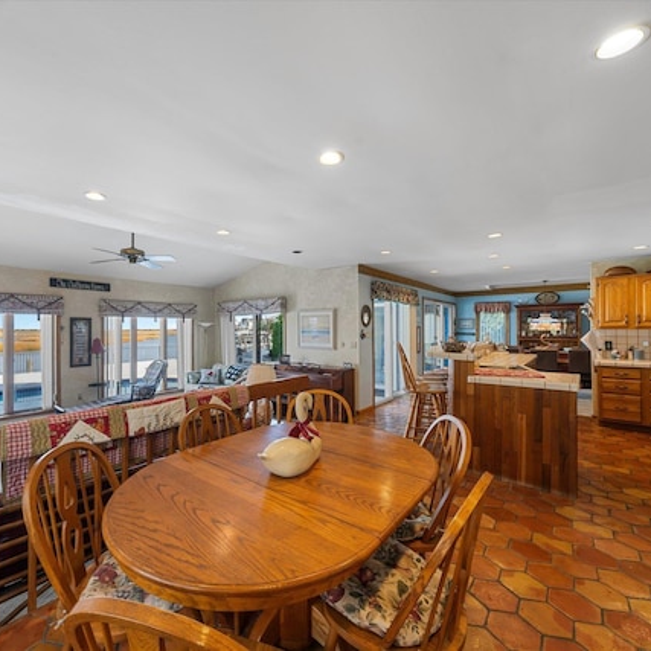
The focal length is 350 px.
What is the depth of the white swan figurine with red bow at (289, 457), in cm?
134.8
